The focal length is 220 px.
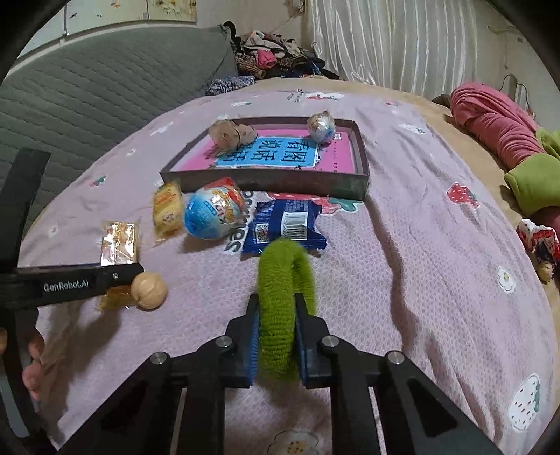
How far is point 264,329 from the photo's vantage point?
0.10 metres

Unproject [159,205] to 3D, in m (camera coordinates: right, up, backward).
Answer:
(-0.143, 0.047, -0.228)

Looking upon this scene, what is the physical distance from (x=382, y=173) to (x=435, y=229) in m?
0.12

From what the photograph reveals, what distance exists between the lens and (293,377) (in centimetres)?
9.6

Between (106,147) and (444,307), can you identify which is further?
(106,147)

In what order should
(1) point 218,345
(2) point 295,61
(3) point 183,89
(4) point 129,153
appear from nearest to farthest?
1. (1) point 218,345
2. (4) point 129,153
3. (3) point 183,89
4. (2) point 295,61

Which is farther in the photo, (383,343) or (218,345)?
(383,343)

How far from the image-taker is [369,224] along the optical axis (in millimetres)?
215

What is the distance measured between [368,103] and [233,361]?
2.636ft

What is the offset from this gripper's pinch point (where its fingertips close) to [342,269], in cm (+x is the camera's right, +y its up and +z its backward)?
(5.2, 1.6, -4.3)

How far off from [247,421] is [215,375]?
0.248 ft

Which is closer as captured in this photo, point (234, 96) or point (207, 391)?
point (207, 391)

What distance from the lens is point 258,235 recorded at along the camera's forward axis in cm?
18.6

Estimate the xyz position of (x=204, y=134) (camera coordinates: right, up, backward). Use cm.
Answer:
(-15.5, 23.0, -39.0)

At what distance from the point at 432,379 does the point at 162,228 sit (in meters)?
0.29

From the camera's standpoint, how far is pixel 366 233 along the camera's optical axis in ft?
0.66

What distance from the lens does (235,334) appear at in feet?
0.28

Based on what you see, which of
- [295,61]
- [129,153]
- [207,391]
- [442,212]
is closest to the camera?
[207,391]

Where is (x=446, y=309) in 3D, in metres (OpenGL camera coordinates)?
(0.139, -0.054, -0.132)

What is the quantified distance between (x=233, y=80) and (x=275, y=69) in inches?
23.43

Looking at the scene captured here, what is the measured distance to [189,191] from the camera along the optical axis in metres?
0.30

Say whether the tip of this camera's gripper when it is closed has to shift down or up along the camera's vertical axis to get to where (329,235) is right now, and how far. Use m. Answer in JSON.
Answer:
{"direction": "up", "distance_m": 0.046}

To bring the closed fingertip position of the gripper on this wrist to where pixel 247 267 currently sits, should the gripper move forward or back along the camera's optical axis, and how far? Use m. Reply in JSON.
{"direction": "forward", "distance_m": 0.052}

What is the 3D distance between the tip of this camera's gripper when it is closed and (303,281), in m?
0.02

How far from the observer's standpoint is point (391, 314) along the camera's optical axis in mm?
143

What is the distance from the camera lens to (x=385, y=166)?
11.51 inches

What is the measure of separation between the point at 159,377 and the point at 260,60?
191.8 centimetres
